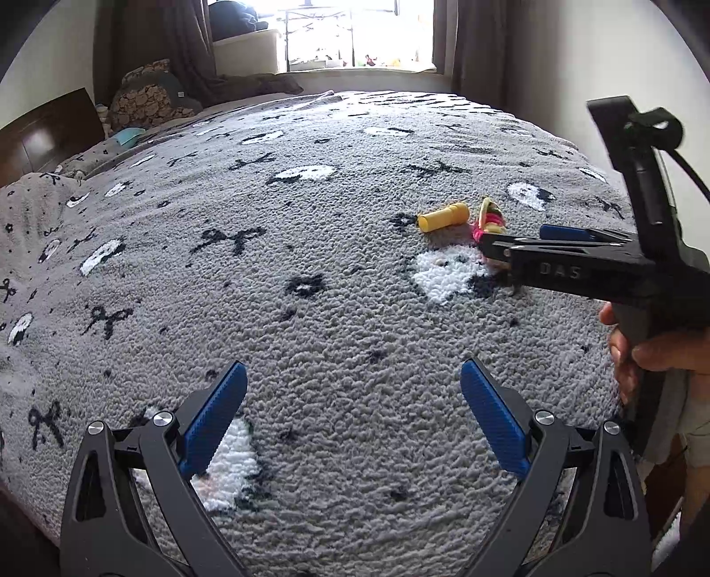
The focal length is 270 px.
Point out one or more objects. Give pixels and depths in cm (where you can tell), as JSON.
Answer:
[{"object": "dark headboard", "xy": [45, 132]}, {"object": "window", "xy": [355, 35]}, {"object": "tube", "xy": [442, 216], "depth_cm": 23.9}, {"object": "blanket", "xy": [310, 266], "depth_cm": 21.6}]

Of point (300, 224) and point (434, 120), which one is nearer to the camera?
point (300, 224)

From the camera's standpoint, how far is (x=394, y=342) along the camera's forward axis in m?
0.163

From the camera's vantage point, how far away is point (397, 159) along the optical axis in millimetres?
369

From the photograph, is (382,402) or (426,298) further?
(426,298)

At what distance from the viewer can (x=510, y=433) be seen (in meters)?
0.067

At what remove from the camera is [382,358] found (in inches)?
6.15

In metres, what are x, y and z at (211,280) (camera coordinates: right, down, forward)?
(-0.122, -0.004, 0.208)

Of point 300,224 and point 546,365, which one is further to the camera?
point 300,224

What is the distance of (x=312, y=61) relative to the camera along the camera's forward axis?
1.252 meters

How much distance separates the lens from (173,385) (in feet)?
0.457

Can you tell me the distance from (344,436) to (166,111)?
1649mm

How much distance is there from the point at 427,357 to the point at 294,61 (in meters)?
1.858

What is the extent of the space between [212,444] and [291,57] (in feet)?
6.279

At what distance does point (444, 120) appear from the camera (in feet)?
1.835

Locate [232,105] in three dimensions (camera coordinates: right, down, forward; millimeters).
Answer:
(-619, -898, 1048)

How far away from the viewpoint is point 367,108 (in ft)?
2.102

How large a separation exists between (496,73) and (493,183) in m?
1.553
